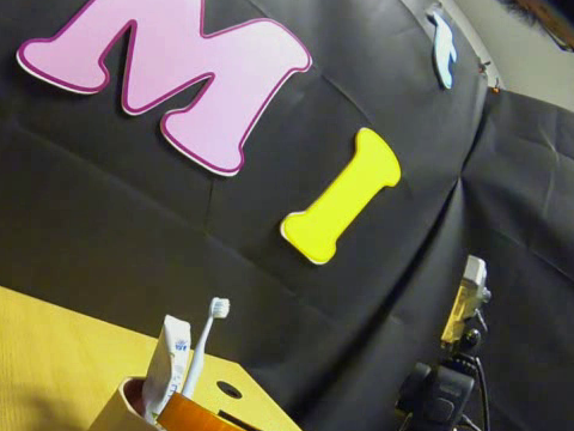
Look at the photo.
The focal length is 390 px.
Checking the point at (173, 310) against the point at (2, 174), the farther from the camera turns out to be the point at (173, 310).
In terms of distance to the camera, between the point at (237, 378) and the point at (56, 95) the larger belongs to the point at (237, 378).
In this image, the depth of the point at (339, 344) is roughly 902mm.
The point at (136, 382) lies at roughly 224mm from the camera.
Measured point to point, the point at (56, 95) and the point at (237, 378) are 601mm apart.
